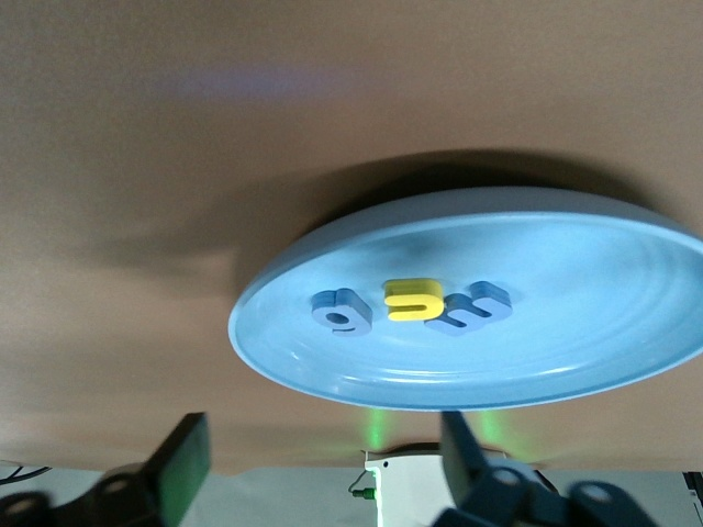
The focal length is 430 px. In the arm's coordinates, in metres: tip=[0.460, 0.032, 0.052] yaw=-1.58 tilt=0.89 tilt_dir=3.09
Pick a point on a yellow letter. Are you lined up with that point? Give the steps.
Yellow letter: pixel (412, 302)
Going straight down, the gripper lands at: (333, 313)
Offset right in the image: about 0.033 m
Offset up in the image: about 0.014 m
Image right, in the arm's axes = (cos(yaw), sin(yaw)) = (cos(-1.58), sin(-1.58)) = (-0.009, -1.000)
Image up, in the arm's axes = (-sin(yaw), cos(yaw)) = (1.000, -0.009)
Move = offset right * image right + offset up * image up = 0.033 * (-0.009, -1.000) + 0.014 * (1.000, -0.009) = (0.014, -0.033) m
New position = tip + move = (0.460, 0.032) + (0.014, -0.033) = (0.474, -0.001) m
Distance to move = sqrt(0.014^2 + (-0.033)^2) = 0.036 m
Lined up (within 0.02 m)? 0.036 >= 0.02, so no
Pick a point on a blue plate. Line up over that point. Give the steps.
Blue plate: pixel (330, 363)
Going straight down, the gripper lands at: (333, 313)
Offset right in the image: about -0.004 m
Offset up in the image: about -0.059 m
Image right, in the arm's axes = (cos(yaw), sin(yaw)) = (cos(-1.58), sin(-1.58)) = (-0.009, -1.000)
Image up, in the arm's axes = (-sin(yaw), cos(yaw)) = (1.000, -0.009)
Move = offset right * image right + offset up * image up = -0.004 * (-0.009, -1.000) + (-0.059) * (1.000, -0.009) = (-0.059, 0.005) m
New position = tip + move = (0.460, 0.032) + (-0.059, 0.005) = (0.401, 0.037) m
Distance to move = sqrt((-0.059)^2 + 0.005^2) = 0.059 m
Lined up before moving (within 0.02 m)? 0.059 >= 0.02, so no
